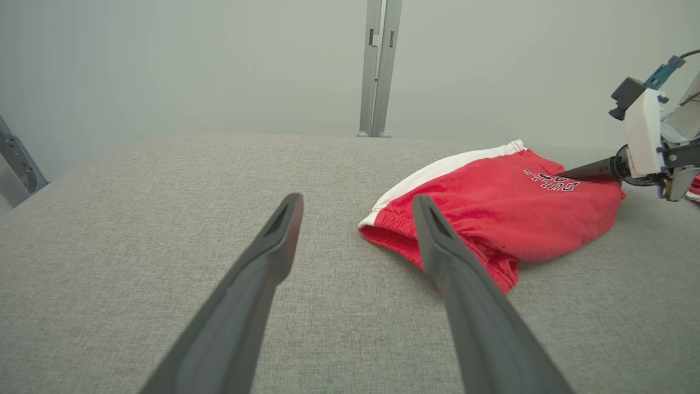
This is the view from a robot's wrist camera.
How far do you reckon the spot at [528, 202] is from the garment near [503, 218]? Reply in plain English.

Straight line: 1.2 inches.

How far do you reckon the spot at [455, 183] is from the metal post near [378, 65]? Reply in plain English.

Straight line: 19.4 inches.

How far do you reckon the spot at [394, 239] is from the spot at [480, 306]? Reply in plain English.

Straight line: 6.4 inches.

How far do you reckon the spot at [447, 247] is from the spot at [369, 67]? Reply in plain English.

Straight line: 26.9 inches.

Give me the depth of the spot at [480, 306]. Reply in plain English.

2.6 inches, roughly.

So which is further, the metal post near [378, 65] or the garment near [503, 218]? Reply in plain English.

It's the metal post.

